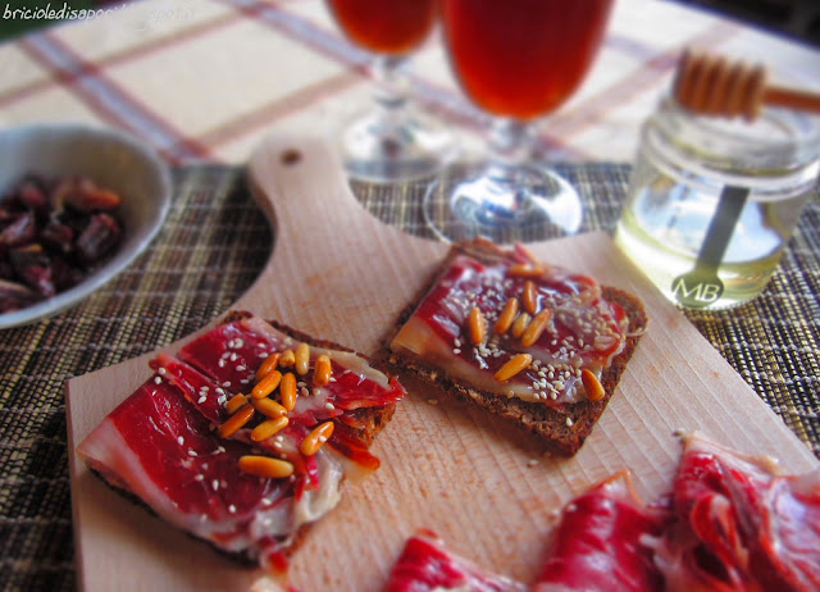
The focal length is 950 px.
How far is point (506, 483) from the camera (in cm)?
27.0
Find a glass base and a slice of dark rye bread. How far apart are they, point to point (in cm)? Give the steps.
Glass base: pixel (502, 205), depth ≈ 36.9 cm
Slice of dark rye bread: pixel (361, 435), depth ≈ 27.5 cm
Gap in the image plane ≈ 9.0 cm
Depth gap = 36.9 - 27.5 = 9.4 cm
Distance = sqrt(gap in the image plane^2 + depth gap^2) = sqrt(9.0^2 + 9.4^2) = 13.0 cm
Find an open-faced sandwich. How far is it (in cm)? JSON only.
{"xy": [246, 436], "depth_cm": 26.9}
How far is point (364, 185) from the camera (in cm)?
38.6
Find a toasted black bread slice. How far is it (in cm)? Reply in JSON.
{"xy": [520, 410], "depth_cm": 28.4}
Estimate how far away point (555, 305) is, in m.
0.30
